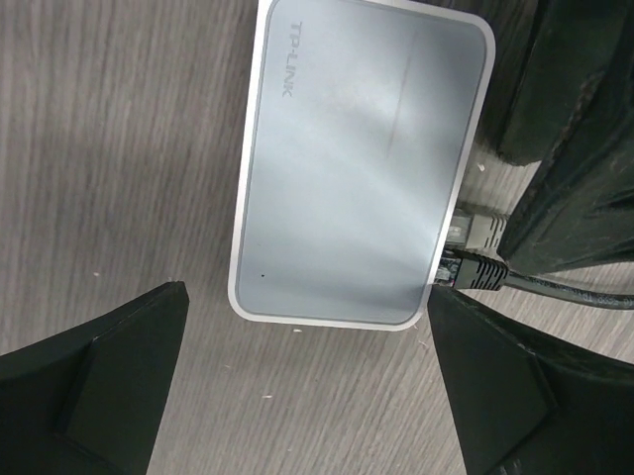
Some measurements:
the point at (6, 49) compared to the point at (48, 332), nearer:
The point at (6, 49).
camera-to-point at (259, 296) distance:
5.5 inches.
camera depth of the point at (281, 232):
5.3 inches.
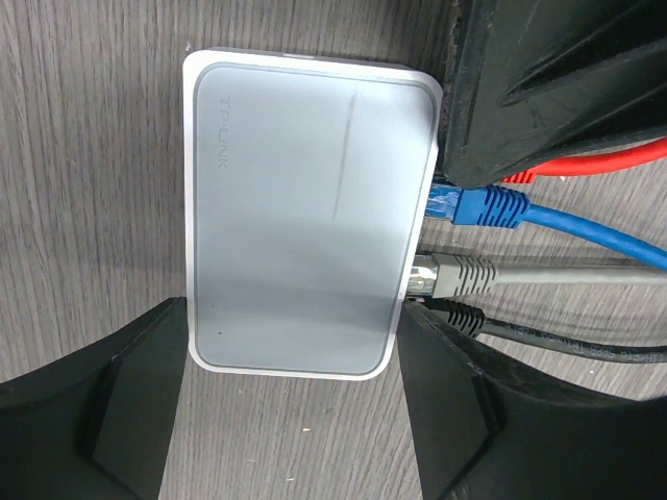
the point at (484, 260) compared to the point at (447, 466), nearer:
The point at (447, 466).
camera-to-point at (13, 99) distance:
5.1 inches.
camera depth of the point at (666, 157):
6.2 inches.
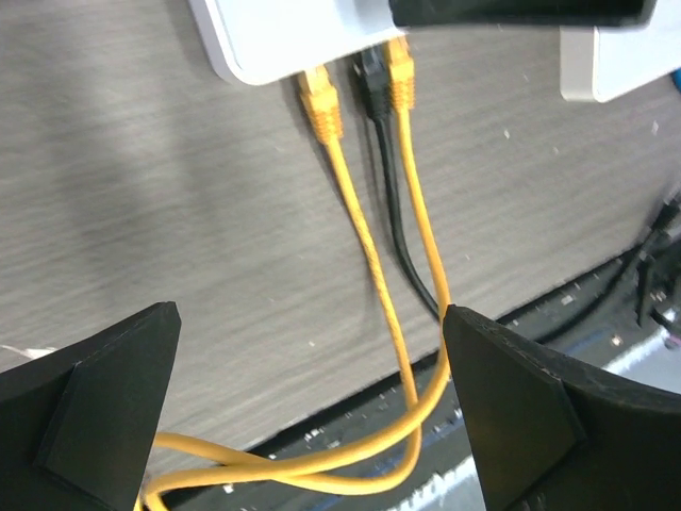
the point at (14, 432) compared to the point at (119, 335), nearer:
The point at (14, 432).
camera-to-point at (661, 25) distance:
11.2 inches.
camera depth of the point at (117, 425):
4.0 inches.
